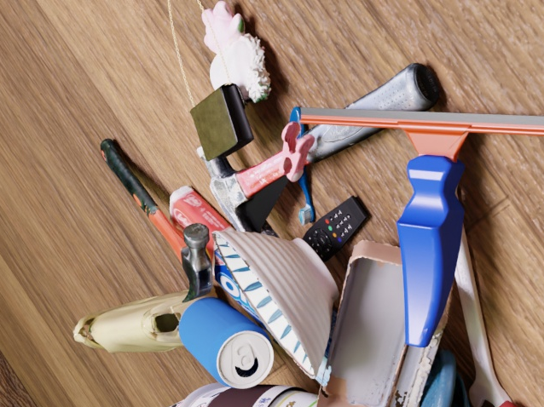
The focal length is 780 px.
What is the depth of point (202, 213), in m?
0.988
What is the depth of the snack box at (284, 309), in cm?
91.3
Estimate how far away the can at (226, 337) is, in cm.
94.7
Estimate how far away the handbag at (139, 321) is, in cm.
111.5
